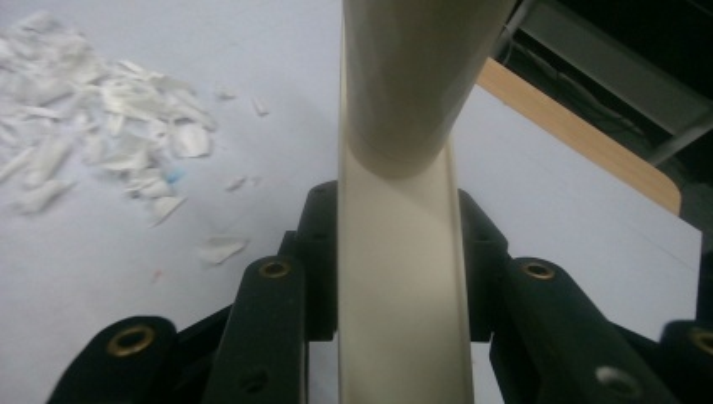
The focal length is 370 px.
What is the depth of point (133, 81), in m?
0.245
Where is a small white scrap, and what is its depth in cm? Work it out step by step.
Location: (221, 246)
Edge pixels: (199, 249), (241, 249)
Size in pixels = 241 - 199 = 42 px
Actual size: about 2.2 cm
Distance from the camera = focal length * actual size / size in pixels = 370 * 2.2 / 42 = 19.4 cm
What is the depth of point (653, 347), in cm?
6.2
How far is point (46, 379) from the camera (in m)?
0.150
